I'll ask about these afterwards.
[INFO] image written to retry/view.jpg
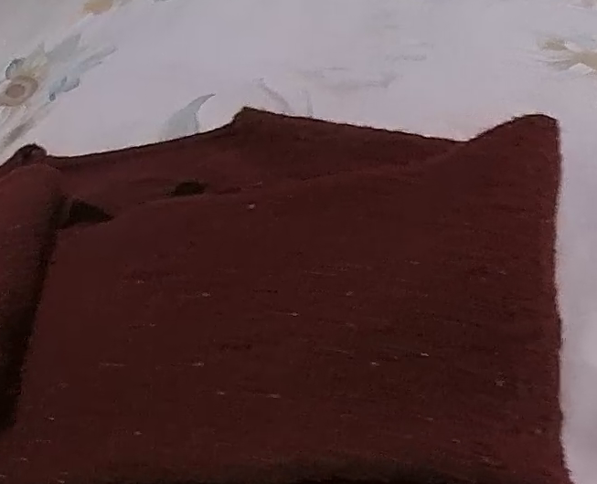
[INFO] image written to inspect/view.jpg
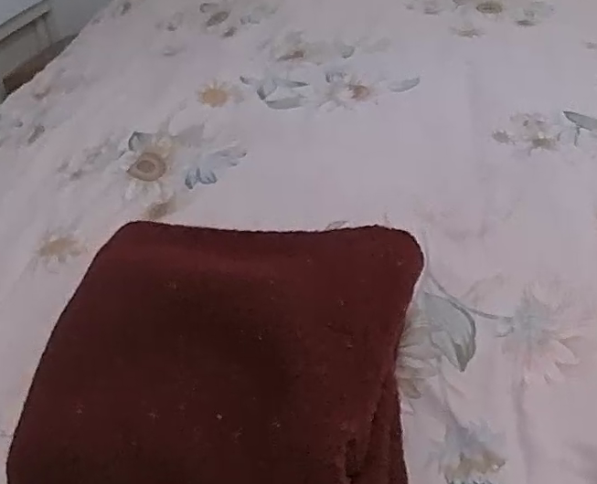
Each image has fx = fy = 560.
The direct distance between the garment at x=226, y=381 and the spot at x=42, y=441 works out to 4.9 in.
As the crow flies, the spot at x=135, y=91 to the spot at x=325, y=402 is 32.1 in.
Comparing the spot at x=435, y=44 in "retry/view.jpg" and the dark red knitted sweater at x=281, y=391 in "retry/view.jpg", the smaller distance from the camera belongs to the dark red knitted sweater at x=281, y=391 in "retry/view.jpg".
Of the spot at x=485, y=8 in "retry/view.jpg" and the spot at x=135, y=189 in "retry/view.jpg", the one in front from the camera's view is the spot at x=135, y=189 in "retry/view.jpg".
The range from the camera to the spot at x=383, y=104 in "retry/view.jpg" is 13.3 in.
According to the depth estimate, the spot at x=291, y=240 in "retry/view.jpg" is 9.9 in from the camera.
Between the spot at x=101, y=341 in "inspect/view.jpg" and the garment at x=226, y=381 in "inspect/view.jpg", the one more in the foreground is the garment at x=226, y=381 in "inspect/view.jpg".
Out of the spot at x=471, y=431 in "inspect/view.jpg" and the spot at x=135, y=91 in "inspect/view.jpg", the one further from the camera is the spot at x=135, y=91 in "inspect/view.jpg".
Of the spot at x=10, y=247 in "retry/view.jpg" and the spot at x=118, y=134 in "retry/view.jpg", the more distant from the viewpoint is the spot at x=118, y=134 in "retry/view.jpg".
